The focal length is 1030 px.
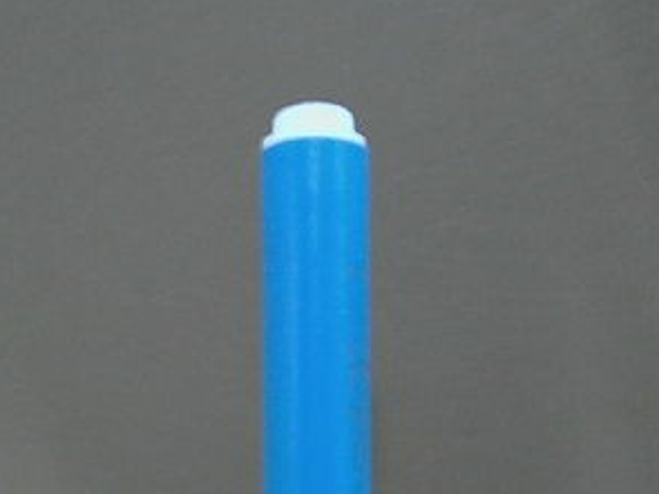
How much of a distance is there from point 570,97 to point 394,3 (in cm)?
4.3

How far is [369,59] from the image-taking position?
235 mm

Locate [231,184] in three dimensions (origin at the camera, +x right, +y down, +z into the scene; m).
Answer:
(-0.023, -0.014, 0.239)

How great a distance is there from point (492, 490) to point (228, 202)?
8.9cm

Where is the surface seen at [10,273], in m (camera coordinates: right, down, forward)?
(-0.078, 0.006, 0.247)

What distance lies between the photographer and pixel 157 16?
23.9 cm

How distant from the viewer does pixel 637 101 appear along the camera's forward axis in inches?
9.05

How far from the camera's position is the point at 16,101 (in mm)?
246

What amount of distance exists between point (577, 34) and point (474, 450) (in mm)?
94

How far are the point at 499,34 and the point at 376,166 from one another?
0.038m

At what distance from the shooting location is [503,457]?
0.236 meters

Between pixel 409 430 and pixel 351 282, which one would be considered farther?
pixel 409 430

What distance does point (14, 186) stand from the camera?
0.809 feet

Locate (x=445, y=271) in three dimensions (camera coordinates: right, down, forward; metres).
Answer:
(0.026, 0.006, 0.235)

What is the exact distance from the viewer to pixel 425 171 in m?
0.235

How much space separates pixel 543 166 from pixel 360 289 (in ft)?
0.331

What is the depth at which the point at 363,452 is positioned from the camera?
14.3cm

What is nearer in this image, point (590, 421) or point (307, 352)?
point (307, 352)

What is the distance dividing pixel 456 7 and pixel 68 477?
0.469 feet

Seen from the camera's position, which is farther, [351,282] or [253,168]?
[253,168]

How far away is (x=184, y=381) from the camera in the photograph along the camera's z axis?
0.796ft
